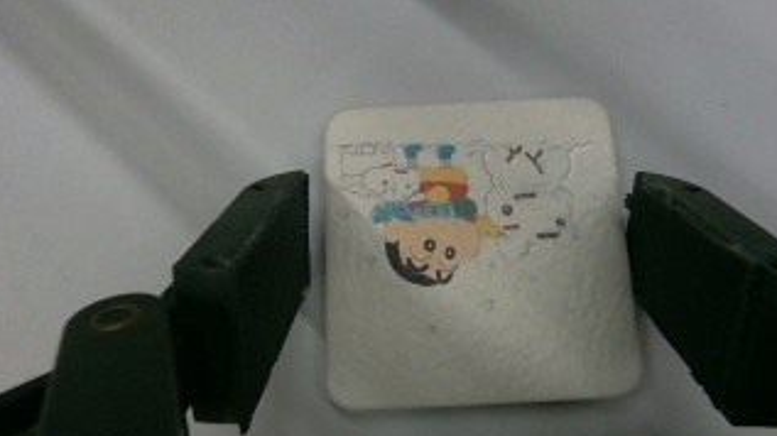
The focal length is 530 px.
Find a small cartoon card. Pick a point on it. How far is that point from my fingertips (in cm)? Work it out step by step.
Where the fingertips would meet: pixel (462, 204), depth ~ 11.2 cm
Small cartoon card: pixel (481, 304), depth ~ 10.0 cm
Forward = object depth - fingertip depth = 10.0 - 11.2 = -1.2 cm
Right of the fingertips ~ 0.3 cm
Down from the fingertips ~ 1.8 cm
Total distance = sqrt(forward**2 + right**2 + down**2) = sqrt((-1.2)**2 + 0.3**2 + 1.8**2) = 2.2 cm
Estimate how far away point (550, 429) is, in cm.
9.8
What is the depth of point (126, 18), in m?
0.120
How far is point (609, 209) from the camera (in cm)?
9.4
